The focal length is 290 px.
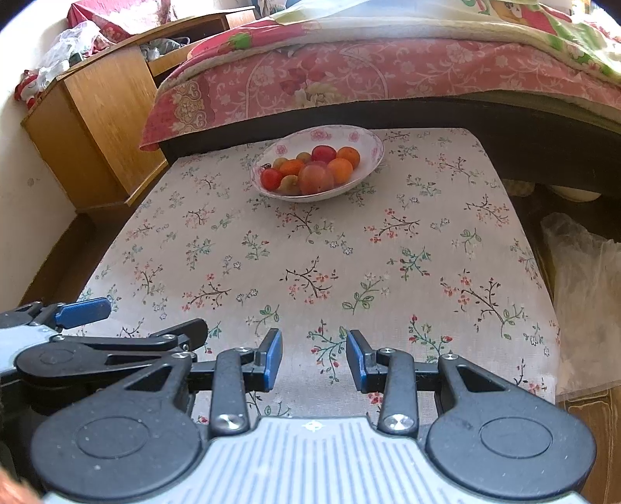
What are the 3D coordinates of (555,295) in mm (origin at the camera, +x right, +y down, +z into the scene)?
(490, 52, 430)

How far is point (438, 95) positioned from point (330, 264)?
33.1 cm

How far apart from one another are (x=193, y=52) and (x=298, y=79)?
305mm

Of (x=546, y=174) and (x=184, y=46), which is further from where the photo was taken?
(x=184, y=46)

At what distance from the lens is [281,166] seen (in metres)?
0.37

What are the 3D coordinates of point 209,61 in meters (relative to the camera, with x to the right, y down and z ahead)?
(-0.188, -0.380, 0.401)

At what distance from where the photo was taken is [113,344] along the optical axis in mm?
114

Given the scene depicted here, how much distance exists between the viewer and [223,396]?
0.07 m

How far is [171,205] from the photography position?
434 mm

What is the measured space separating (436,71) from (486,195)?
21.9 centimetres

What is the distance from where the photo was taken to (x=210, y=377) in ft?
0.28

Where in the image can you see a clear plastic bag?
(582, 291)

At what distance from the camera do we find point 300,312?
0.859 ft

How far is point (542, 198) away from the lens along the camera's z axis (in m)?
0.57

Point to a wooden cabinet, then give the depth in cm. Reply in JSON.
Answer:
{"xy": [97, 128], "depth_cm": 62.6}

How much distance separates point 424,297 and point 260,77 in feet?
1.44

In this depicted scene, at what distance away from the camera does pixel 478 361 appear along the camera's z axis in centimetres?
19.2

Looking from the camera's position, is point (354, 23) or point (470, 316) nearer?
point (470, 316)

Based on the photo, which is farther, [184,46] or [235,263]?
[184,46]
